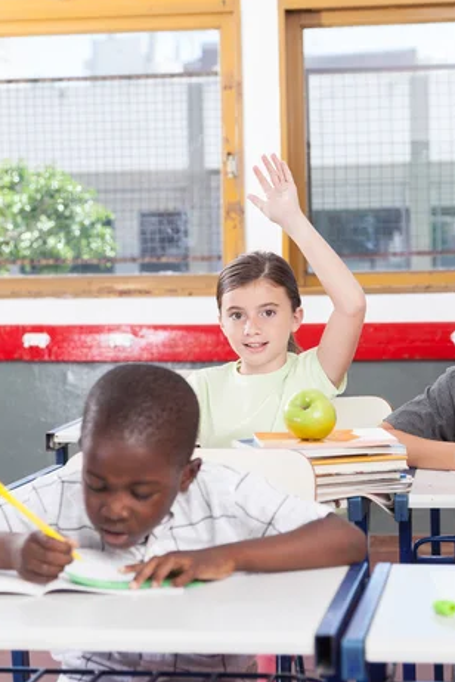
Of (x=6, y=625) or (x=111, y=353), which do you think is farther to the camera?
(x=111, y=353)

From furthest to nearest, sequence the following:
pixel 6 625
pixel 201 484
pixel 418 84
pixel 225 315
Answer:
pixel 418 84, pixel 225 315, pixel 201 484, pixel 6 625

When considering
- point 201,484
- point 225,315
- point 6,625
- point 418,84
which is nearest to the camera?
point 6,625

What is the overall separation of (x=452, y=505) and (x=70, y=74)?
3036mm

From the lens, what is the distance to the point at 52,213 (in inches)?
189

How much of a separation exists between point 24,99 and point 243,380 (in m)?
2.26

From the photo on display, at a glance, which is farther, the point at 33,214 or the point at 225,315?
the point at 33,214

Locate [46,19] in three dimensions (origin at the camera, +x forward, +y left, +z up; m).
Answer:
(4.66, 0.69, 1.23)

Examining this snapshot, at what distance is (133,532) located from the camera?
4.79 ft

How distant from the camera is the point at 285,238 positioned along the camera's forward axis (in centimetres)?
453

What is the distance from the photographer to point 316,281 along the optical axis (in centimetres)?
462

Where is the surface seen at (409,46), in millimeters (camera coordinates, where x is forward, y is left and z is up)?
(4527, -678, 1096)

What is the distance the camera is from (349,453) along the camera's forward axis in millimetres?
2387

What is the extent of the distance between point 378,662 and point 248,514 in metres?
0.42

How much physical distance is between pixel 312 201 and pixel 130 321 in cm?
83

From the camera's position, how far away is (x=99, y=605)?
1378 millimetres

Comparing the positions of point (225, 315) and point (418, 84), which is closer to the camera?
point (225, 315)

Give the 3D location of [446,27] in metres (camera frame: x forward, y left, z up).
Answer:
(4.49, -0.81, 1.16)

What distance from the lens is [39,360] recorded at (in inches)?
186

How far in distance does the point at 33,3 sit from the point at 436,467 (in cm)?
283

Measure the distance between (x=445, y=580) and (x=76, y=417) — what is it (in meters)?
3.31

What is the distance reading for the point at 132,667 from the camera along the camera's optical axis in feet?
5.05

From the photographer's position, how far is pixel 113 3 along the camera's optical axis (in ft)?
15.1
